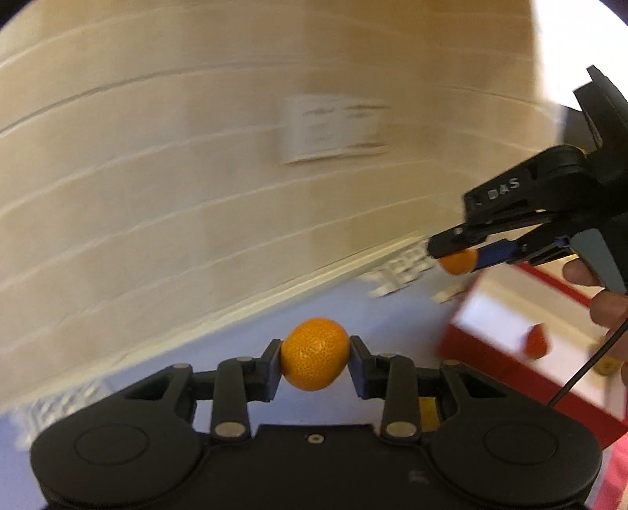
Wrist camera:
Now determine: the spot at x=330, y=346 or the spot at x=471, y=124, which is farther from the camera? -> The spot at x=471, y=124.
Not the pixel distance, the real one: how far is the spot at x=471, y=124 from the spot at x=424, y=263, in millimeters? A rough figure will do. -> 270mm.
Estimate depth: the spot at x=424, y=263. Answer in millimeters. A rough figure will do. -> 494mm.
Is the spot at x=475, y=166 further away from the camera than the spot at x=149, y=295? (Y/N) -> Y.
Can you tell how far the spot at x=324, y=257 is from the camera, in millimeters? A rough figure will do. -> 458mm.
Not the pixel distance, the real one: how far is the spot at x=324, y=257 from the spot at x=330, y=346, in millimeters? A rough figure will do. -> 334mm.
